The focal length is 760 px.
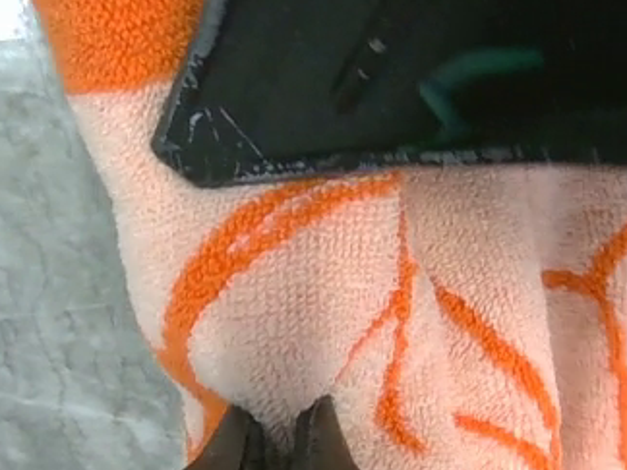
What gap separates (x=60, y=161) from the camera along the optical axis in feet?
0.562

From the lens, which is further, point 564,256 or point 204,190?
point 564,256

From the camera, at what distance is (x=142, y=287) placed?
0.136 metres

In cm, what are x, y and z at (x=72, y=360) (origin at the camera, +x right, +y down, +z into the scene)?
(-5.8, 3.0, 18.0)

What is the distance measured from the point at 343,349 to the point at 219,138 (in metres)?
0.041

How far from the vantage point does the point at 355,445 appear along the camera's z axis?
0.440ft

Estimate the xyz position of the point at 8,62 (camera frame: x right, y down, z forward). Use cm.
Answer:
(-6.5, -3.6, 16.6)

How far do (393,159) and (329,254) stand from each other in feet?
0.075

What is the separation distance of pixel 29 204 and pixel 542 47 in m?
0.121

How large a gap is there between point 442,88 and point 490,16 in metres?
0.012

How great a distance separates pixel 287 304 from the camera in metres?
0.128

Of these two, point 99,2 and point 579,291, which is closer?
point 99,2

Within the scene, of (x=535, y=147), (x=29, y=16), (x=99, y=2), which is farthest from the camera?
(x=29, y=16)

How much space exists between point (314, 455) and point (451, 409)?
5.2 centimetres

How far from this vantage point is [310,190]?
12.8 centimetres

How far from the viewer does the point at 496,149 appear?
10.3 cm

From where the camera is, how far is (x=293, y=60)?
0.109 m

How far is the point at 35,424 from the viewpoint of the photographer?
7.18 inches

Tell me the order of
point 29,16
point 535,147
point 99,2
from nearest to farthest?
point 535,147 → point 99,2 → point 29,16

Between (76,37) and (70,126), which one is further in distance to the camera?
(70,126)

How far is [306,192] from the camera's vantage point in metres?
0.128

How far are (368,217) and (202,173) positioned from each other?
0.029 meters

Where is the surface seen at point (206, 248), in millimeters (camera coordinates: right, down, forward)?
(-18, 2, 130)
